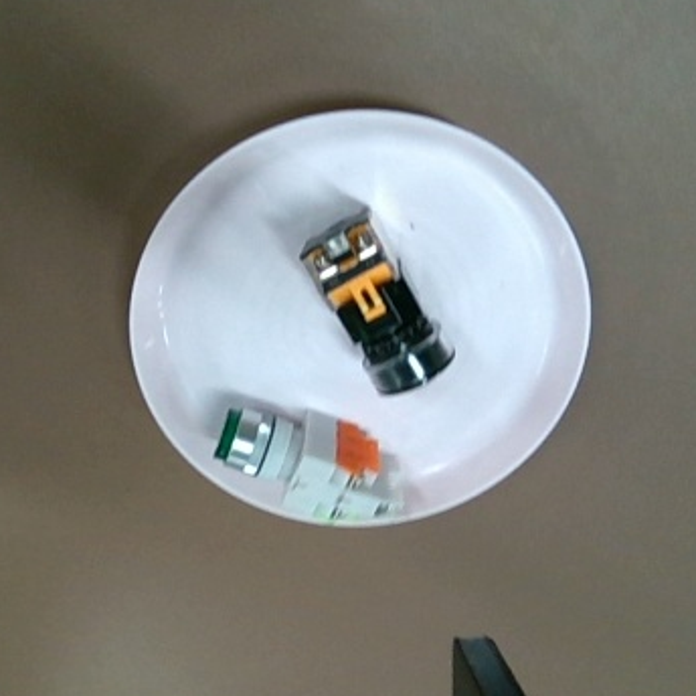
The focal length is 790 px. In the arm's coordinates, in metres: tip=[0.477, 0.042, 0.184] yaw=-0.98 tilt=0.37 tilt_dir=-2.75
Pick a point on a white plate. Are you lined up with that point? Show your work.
White plate: at (231, 324)
Going straight down, the gripper lands at: (276, 310)
Gap right in the image ≈ -0.019 m
Gap up in the image ≈ -0.007 m
Image right, in the arm's axes = (cos(yaw), sin(yaw)) = (cos(-0.98), sin(-0.98)) = (0.557, -0.830)
Image up, in the arm's axes = (-sin(yaw), cos(yaw)) = (0.830, 0.557)
Move = gap right * image right + gap up * image up = -0.019 * (0.557, -0.830) + (-0.007) * (0.830, 0.557) = (-0.016, 0.012) m
Goal = tip + move = (0.477, 0.042) + (-0.016, 0.012) = (0.461, 0.054) m
Distance to move = sqrt((-0.016)^2 + 0.012^2) = 0.02000 m
Lined up (within 0.02 m)? 0.02000 >= 0.02, so no
